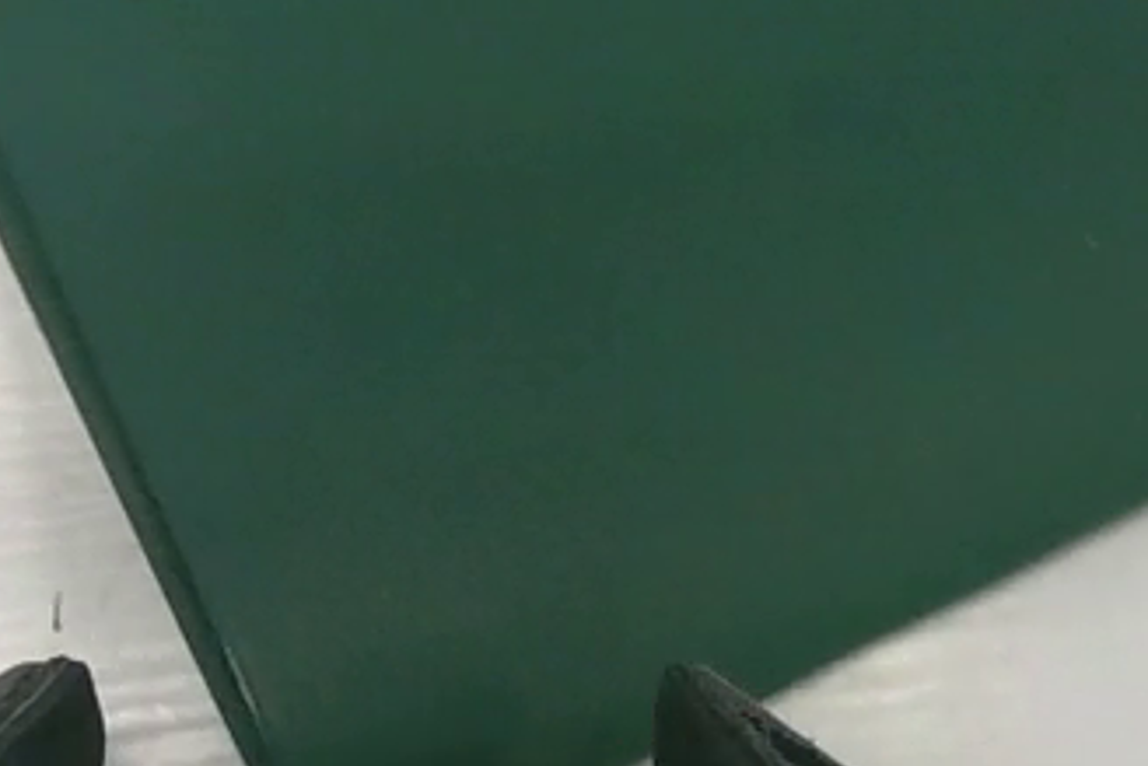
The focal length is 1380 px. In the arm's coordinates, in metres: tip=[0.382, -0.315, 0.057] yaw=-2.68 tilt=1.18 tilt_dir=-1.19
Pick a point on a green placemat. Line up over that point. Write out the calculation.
Green placemat: at (635, 180)
Spot straight below the gripper: (345, 712)
Offset right in the image ≈ 0.044 m
Offset up in the image ≈ 0.083 m
Image right, in the arm's axes = (cos(yaw), sin(yaw)) = (cos(-2.68), sin(-2.68)) = (-0.895, -0.445)
Image up, in the arm's axes = (-sin(yaw), cos(yaw)) = (0.445, -0.895)
Move = offset right × image right + offset up × image up = 0.044 × (-0.895, -0.445) + 0.083 × (0.445, -0.895) = (-0.002, -0.094) m
Target = tip + move = (0.382, -0.315) + (-0.002, -0.094) = (0.380, -0.409) m
Length of the move = √((-0.002)² + (-0.094)²) = 0.094 m
Already lined up (within 0.02 m)? 0.094 ≥ 0.02, so no
